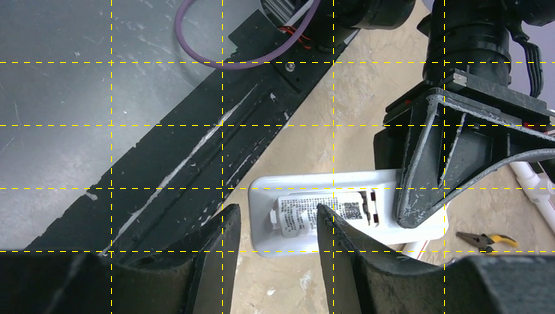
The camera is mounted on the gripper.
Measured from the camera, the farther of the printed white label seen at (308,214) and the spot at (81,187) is the spot at (81,187).
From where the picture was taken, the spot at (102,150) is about twenty-seven centimetres away.
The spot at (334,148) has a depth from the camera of forty centimetres.
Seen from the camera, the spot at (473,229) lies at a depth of fifty centimetres.
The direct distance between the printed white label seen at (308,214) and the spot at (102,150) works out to twenty-two centimetres.
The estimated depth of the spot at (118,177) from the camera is twenty-seven centimetres.
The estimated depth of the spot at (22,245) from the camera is twenty-three centimetres.
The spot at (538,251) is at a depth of fifty-eight centimetres.
